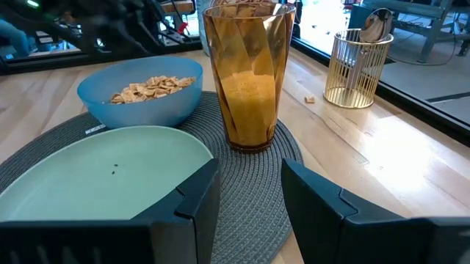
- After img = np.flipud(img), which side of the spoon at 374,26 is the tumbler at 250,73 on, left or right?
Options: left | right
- left
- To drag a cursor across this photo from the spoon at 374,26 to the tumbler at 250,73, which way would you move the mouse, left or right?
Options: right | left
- left
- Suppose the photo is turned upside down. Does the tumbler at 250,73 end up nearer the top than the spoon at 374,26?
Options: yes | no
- yes
